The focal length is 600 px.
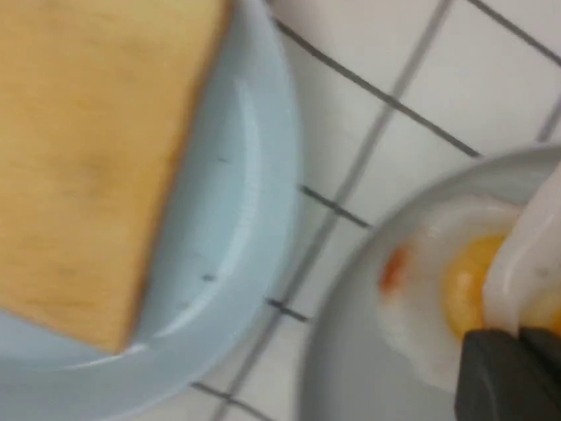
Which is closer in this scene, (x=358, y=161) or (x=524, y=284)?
(x=524, y=284)

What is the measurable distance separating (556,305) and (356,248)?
0.323 ft

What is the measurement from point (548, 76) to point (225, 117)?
110 mm

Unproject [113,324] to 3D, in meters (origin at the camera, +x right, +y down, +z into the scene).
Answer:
(-0.054, 0.037, 0.191)

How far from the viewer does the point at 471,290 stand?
0.657 ft

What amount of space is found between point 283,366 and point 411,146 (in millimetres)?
90

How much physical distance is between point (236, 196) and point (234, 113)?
28 mm

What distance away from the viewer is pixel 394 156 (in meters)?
0.207

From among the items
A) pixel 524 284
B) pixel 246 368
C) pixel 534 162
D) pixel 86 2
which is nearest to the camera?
pixel 524 284

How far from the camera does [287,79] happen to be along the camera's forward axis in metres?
0.187

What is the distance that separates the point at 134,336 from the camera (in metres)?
0.208

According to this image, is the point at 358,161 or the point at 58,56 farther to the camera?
the point at 358,161

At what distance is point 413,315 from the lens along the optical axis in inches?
8.30

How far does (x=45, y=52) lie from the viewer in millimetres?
173

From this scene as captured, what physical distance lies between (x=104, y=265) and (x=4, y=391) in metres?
0.062

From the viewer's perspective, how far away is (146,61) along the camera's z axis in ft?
0.578

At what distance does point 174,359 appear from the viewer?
0.205 m

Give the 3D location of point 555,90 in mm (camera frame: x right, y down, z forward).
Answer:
(93, -41, 207)

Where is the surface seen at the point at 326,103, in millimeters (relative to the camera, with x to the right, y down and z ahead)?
(16, -36, 203)

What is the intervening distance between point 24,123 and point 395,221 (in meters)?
0.121

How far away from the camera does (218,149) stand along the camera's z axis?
0.657 ft

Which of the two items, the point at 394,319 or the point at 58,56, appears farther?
the point at 394,319

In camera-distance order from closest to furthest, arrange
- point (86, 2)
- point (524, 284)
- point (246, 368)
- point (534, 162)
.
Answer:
point (524, 284)
point (86, 2)
point (534, 162)
point (246, 368)
